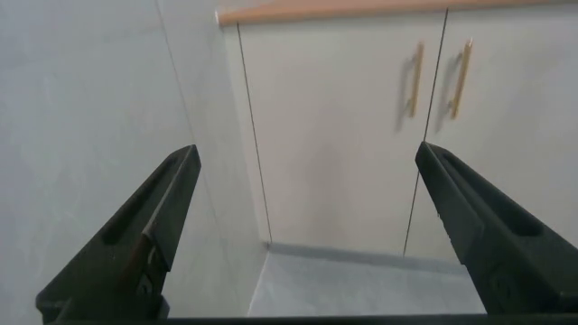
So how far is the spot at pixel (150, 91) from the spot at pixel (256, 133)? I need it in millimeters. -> 361 mm
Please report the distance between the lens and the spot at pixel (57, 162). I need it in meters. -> 0.290 m
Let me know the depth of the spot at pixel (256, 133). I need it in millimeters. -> 756 mm
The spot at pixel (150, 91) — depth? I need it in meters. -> 0.415 m
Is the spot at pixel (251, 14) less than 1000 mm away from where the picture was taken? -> yes
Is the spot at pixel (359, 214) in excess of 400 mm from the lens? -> yes
